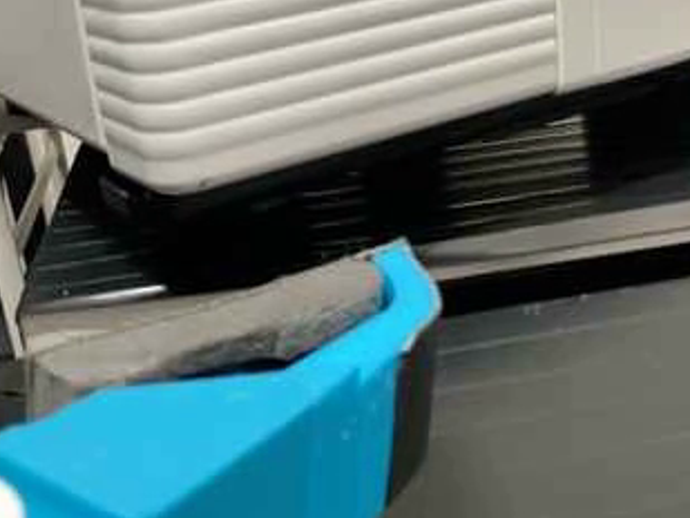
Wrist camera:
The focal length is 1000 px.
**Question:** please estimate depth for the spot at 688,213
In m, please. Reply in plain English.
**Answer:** The z-distance from the camera to the spot at 688,213 is 0.375 metres.

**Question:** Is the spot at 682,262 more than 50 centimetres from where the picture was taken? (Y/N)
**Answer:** N.

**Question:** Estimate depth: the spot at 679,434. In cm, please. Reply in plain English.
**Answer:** The camera is separated from the spot at 679,434 by 25.8 centimetres.

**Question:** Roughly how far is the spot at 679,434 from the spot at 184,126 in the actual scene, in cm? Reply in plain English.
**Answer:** The real-world distance between the spot at 679,434 and the spot at 184,126 is approximately 15.4 centimetres.

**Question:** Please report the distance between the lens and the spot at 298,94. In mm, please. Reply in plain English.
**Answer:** The camera sees the spot at 298,94 at a depth of 300 millimetres.

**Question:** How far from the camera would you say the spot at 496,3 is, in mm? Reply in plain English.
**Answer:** Relative to the camera, the spot at 496,3 sits at a depth of 327 millimetres.

